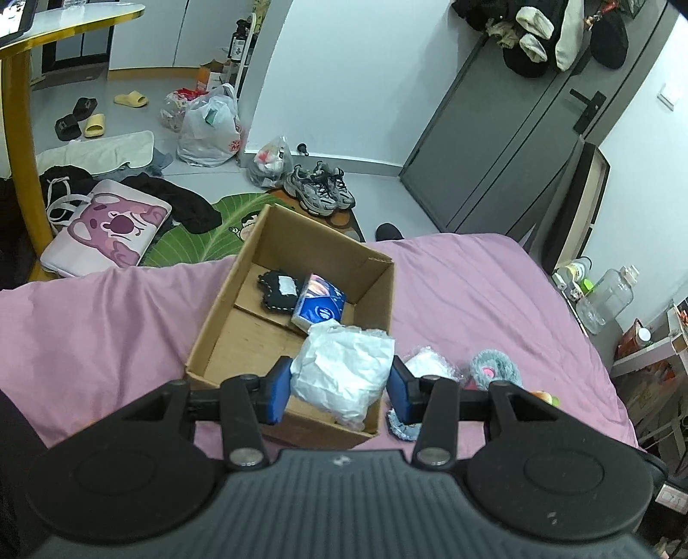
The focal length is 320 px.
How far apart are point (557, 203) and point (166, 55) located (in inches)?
91.14

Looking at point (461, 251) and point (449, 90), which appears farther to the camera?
point (449, 90)

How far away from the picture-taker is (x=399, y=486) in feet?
0.168

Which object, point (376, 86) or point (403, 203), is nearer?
point (376, 86)

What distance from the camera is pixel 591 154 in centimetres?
60.5

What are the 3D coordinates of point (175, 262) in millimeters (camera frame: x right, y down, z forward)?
(-479, -74, 844)

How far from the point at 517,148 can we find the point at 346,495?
1440mm

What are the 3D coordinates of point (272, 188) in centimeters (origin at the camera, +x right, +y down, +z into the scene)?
(-27.0, -39.5, 121.6)

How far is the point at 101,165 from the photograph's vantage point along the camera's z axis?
0.932 metres

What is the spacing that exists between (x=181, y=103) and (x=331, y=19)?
74.9 cm

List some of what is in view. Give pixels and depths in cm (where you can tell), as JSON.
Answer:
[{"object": "pink bedsheet", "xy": [94, 318], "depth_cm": 25.9}, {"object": "open brown cardboard box", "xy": [241, 275]}]

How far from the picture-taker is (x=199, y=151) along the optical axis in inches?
43.21

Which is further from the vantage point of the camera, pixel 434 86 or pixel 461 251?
pixel 434 86

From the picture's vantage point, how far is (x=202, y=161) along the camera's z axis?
1137mm

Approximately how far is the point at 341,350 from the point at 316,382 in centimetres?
1.8

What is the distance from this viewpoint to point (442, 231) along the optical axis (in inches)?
60.30

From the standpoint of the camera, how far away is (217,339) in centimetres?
30.4

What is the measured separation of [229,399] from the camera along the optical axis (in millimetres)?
86
